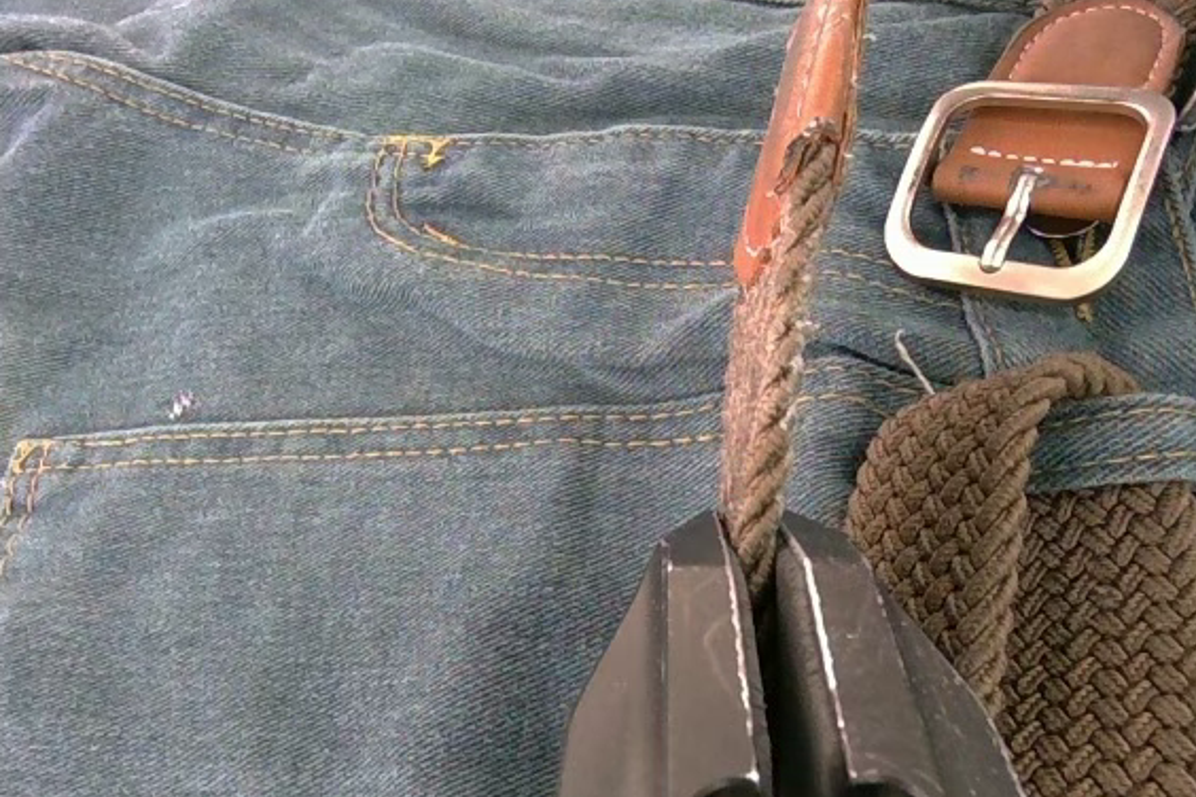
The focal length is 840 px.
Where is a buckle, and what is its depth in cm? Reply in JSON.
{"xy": [987, 272], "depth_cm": 14.2}
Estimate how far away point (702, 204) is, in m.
0.17
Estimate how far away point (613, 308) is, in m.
0.17
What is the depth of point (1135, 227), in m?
0.13
